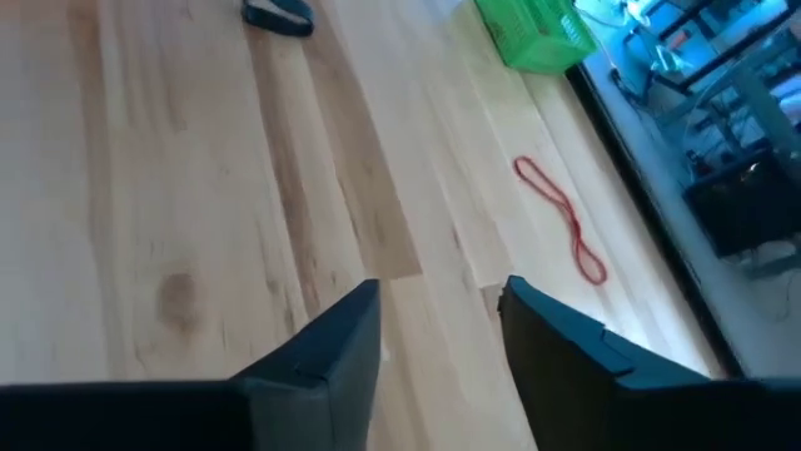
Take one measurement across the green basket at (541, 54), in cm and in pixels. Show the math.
True span ≈ 12.1 cm
Opposite edges: (493, 36), (591, 36)
Apparent span = 591 − 493 = 98 px
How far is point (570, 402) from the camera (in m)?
0.069
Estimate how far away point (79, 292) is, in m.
0.188
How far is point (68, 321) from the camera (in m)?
0.182
